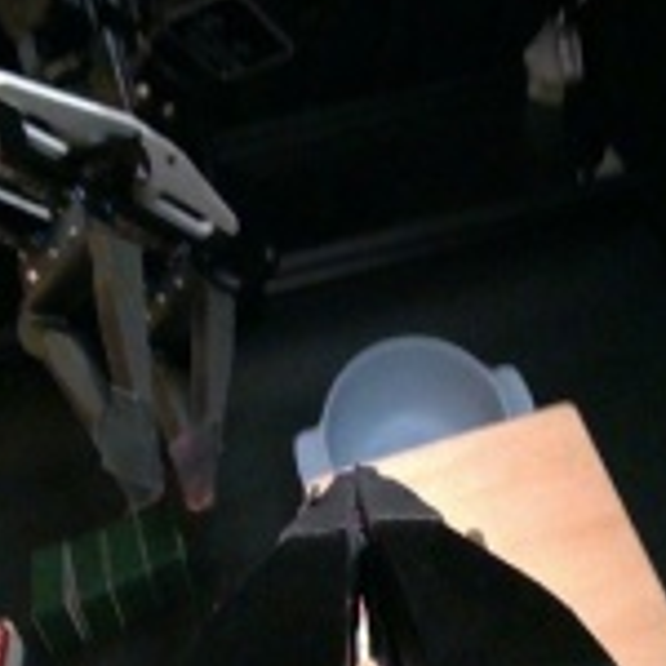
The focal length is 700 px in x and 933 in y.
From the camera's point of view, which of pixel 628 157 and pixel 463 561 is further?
pixel 628 157

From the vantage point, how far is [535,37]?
78.1 centimetres

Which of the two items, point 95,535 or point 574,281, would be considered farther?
point 574,281

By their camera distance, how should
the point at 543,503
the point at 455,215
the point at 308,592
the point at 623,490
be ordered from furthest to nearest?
1. the point at 455,215
2. the point at 623,490
3. the point at 543,503
4. the point at 308,592

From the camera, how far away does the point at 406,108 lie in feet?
2.525

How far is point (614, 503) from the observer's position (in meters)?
0.346

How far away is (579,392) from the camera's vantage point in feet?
1.739

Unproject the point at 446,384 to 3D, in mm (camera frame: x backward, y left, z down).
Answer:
(-508, -82, 29)

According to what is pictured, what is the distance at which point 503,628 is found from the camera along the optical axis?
8.3 centimetres

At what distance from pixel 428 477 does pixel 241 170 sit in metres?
0.430

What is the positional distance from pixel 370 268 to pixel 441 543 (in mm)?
527

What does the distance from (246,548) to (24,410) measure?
0.717ft

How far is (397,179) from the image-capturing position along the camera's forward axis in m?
0.699

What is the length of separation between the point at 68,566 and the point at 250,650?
1.276 ft

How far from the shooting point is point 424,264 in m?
0.627

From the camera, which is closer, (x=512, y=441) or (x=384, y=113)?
(x=512, y=441)

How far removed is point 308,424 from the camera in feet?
1.729

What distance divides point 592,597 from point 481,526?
57 mm

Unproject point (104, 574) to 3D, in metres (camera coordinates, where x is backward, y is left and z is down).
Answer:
(-0.419, 0.142, 0.113)

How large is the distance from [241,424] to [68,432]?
0.138 m

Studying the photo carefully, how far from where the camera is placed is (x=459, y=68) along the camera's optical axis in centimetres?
77.7

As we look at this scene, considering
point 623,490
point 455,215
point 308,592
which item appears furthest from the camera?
point 455,215

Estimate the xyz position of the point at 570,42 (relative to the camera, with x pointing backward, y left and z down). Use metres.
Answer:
(-0.753, -0.248, -0.226)
